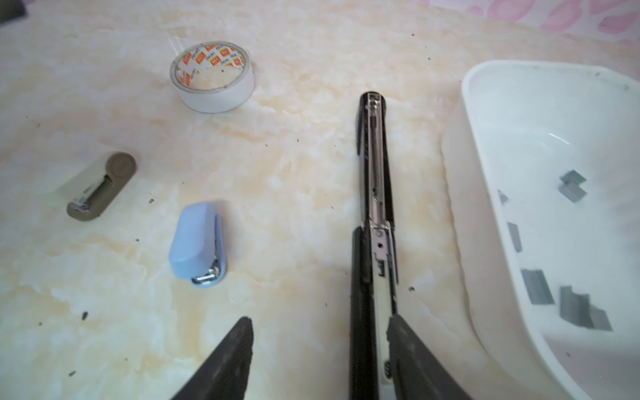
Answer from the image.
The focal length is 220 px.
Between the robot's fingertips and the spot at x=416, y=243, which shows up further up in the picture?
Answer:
The spot at x=416, y=243 is further up in the picture.
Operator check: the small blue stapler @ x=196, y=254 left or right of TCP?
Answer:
Left, that's it.
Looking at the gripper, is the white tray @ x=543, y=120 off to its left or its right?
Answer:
The white tray @ x=543, y=120? right.
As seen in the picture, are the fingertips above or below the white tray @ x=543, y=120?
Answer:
In the picture, the fingertips are below the white tray @ x=543, y=120.
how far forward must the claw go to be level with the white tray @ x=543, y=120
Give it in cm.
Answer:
About 17.3 cm along the axis.
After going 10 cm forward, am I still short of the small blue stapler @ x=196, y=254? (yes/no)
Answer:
no
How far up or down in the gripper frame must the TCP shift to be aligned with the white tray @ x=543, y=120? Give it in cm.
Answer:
Move 5.4 cm up.
